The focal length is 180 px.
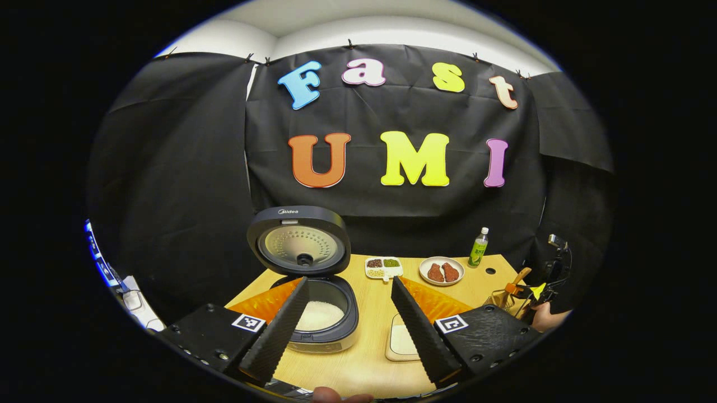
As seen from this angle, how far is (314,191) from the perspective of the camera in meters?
0.872

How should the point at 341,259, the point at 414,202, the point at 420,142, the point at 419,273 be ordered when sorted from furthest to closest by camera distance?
1. the point at 414,202
2. the point at 420,142
3. the point at 419,273
4. the point at 341,259

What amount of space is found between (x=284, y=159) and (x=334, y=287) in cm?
75.0

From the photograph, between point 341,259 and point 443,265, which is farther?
point 443,265

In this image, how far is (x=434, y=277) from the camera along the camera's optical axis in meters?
0.554

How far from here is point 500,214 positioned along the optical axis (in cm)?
70.2

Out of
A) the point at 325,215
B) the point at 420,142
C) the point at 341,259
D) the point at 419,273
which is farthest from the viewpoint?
the point at 420,142

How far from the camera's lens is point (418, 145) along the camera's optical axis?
757 mm

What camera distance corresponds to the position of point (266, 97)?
757 millimetres

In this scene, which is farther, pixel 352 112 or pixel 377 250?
pixel 377 250

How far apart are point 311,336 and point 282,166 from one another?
856mm

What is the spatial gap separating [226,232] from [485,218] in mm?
1325

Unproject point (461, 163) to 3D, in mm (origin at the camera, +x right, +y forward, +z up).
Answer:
(503, 737, 227)

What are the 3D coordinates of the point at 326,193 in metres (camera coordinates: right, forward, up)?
(-0.155, 0.868, 0.062)

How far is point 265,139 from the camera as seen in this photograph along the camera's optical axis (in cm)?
81.2

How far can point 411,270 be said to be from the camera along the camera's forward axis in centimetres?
64.9

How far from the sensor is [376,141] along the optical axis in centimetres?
78.1

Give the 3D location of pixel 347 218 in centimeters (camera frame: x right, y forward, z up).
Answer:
(-5.2, 87.2, -7.8)

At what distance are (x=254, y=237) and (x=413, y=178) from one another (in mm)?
712

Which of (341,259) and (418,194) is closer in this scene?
(341,259)

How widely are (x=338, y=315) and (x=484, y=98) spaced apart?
1203mm

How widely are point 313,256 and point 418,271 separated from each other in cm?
44.5

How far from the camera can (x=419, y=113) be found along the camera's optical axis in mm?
705
